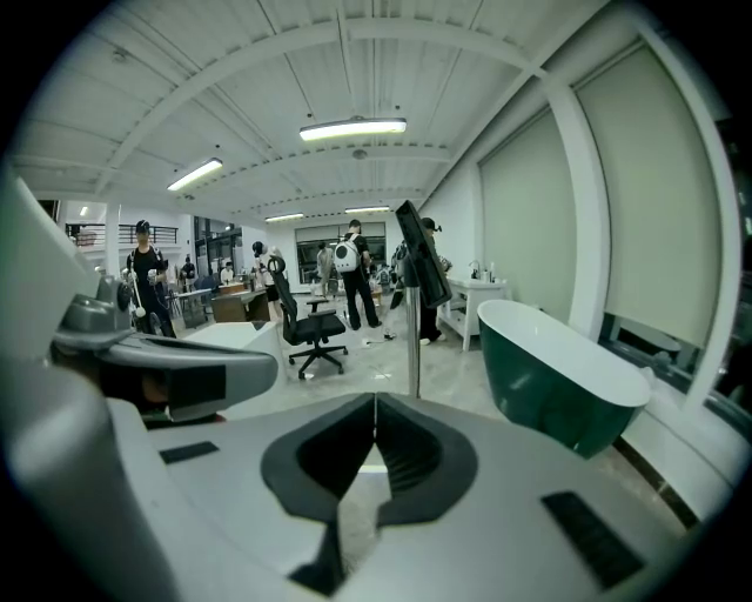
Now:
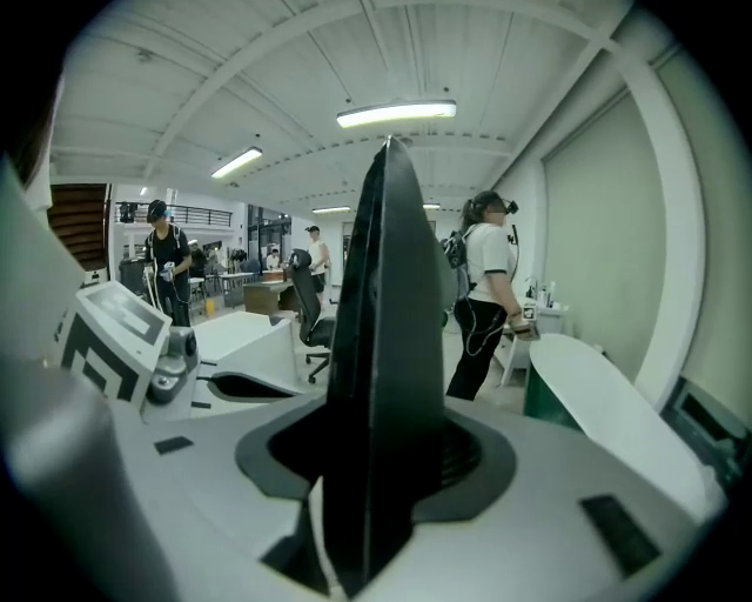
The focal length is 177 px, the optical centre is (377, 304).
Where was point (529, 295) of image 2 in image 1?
[474, 277]
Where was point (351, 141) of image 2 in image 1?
[308, 151]
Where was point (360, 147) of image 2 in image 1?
[316, 157]
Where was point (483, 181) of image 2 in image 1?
[427, 183]
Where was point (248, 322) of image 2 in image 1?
[235, 329]
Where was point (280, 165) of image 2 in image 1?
[235, 175]
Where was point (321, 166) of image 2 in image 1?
[276, 175]
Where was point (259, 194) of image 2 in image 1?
[212, 205]
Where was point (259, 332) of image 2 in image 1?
[249, 336]
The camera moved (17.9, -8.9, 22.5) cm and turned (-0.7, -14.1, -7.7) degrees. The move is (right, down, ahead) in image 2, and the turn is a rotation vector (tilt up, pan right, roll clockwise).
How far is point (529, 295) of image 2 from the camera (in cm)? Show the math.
Match in image 1: (474, 277)
Lens distortion: too large to triangulate
Estimated depth ≈ 165.8 cm
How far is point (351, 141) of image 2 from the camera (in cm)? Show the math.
Match in image 1: (308, 151)
Lens distortion: too large to triangulate
Estimated depth ≈ 207.8 cm
